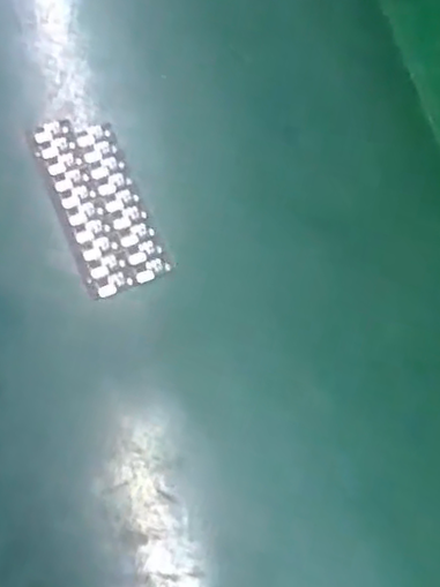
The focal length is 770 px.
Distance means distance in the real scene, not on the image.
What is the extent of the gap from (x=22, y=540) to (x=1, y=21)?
266 mm

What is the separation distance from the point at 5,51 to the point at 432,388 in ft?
0.912

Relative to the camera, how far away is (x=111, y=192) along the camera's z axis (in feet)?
1.264

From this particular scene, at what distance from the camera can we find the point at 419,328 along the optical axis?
392mm

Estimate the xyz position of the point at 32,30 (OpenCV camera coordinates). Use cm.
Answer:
(-10.2, -14.4, 40.5)

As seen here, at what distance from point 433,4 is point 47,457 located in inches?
13.20

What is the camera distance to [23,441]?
0.343 m

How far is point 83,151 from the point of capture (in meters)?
0.390

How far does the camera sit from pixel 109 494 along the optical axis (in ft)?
1.130

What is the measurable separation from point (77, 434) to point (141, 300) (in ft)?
0.230

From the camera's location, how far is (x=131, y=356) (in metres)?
0.364

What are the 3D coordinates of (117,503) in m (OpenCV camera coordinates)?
(-0.046, 0.092, 0.344)

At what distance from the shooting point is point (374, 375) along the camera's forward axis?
0.387m

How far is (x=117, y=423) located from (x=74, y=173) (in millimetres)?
128

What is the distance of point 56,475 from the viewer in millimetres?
343

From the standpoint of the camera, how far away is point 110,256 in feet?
1.234

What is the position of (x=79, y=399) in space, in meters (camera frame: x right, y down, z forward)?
(-0.065, 0.048, 0.352)

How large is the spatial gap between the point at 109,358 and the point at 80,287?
37 mm
